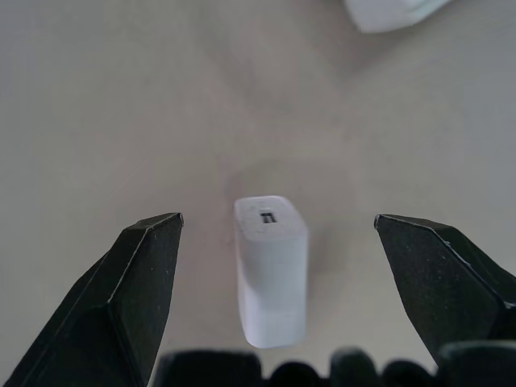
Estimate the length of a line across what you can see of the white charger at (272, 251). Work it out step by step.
Actual span ~ 5.8 cm
Edge pixels: (270, 196), (277, 347)
Span in pixels = sqrt((277 - 270)**2 + (347 - 196)**2) = 151 px
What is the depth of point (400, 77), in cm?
12.6
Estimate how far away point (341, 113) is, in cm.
12.8
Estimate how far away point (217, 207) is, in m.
0.13
